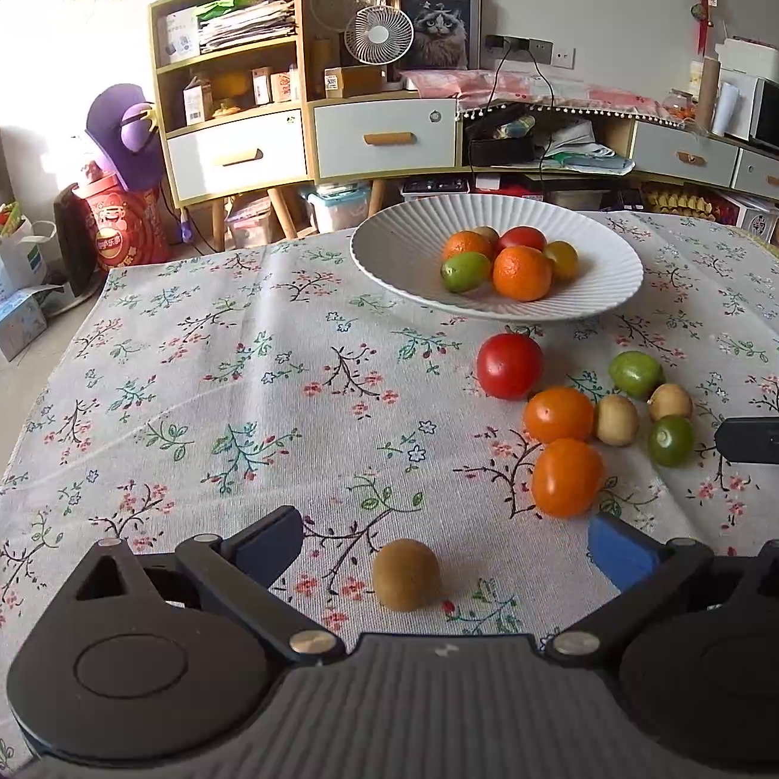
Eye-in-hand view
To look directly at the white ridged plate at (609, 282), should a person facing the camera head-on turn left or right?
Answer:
left
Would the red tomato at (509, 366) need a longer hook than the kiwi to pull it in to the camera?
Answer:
yes
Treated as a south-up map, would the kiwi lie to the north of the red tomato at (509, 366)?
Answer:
yes
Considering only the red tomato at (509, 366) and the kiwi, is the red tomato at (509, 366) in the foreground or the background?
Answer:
the background
